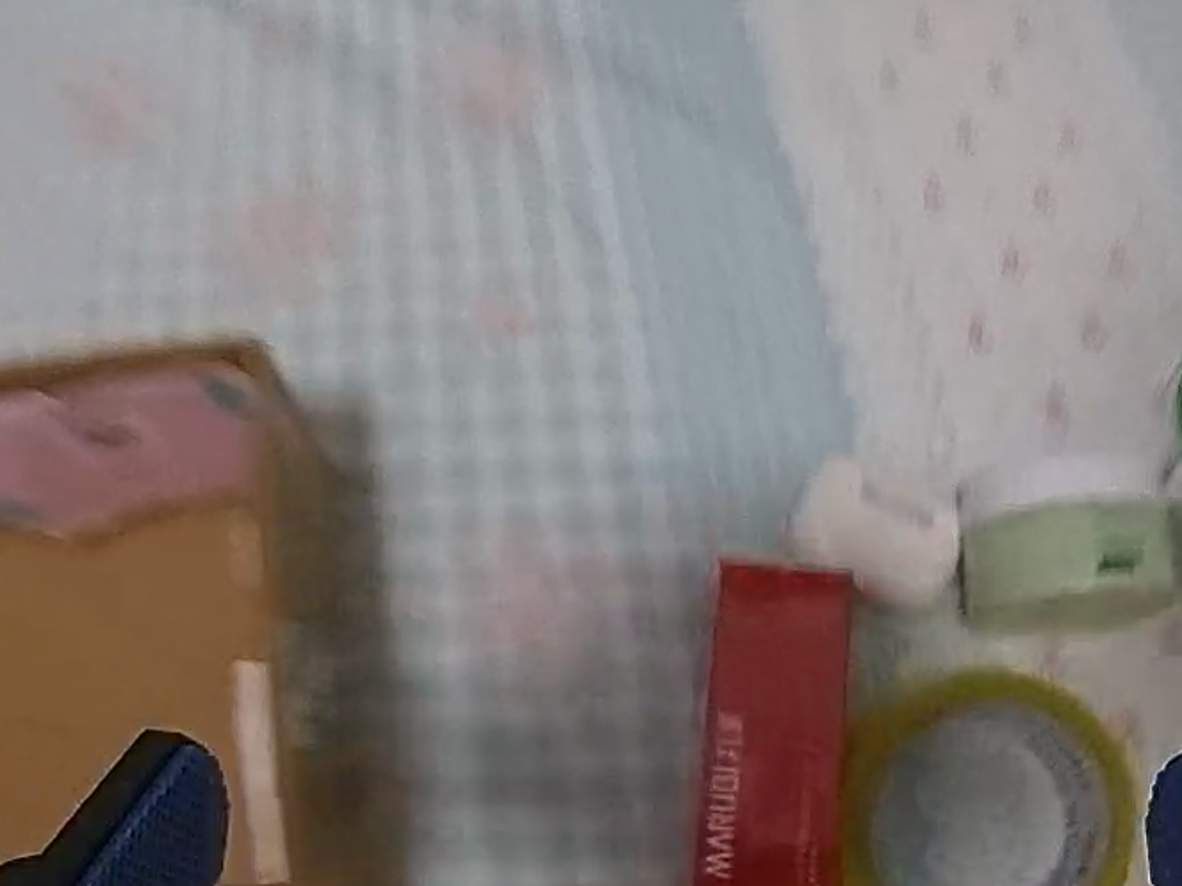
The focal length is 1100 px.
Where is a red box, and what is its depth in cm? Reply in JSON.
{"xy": [772, 737], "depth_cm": 30.9}
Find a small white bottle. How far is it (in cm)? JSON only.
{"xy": [881, 535], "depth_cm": 36.5}
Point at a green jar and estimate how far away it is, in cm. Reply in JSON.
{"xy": [1065, 542], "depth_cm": 32.6}
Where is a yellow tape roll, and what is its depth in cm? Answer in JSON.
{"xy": [992, 826], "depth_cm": 33.6}
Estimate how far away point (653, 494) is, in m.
0.370
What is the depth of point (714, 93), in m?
0.435
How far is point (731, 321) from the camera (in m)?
0.397
